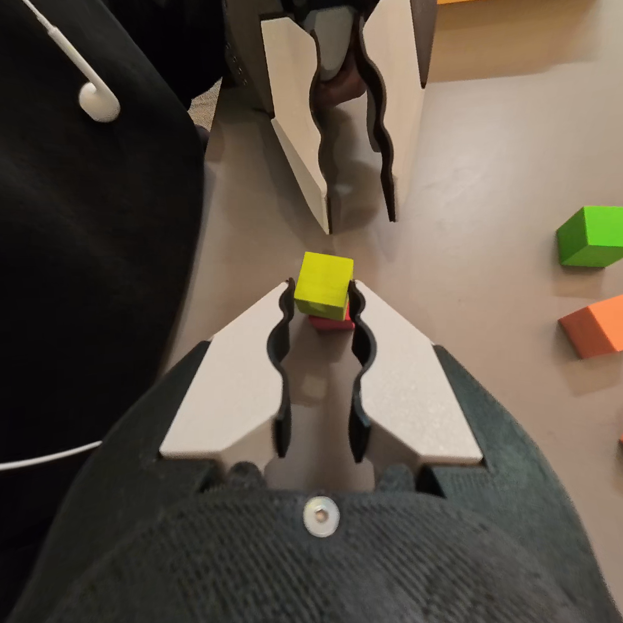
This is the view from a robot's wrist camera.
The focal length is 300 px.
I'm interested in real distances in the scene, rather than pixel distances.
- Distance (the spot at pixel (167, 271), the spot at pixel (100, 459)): 17 centimetres
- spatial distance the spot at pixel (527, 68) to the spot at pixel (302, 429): 32 centimetres
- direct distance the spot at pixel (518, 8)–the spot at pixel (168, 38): 29 centimetres
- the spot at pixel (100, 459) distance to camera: 6 centimetres
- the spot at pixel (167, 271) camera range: 21 centimetres
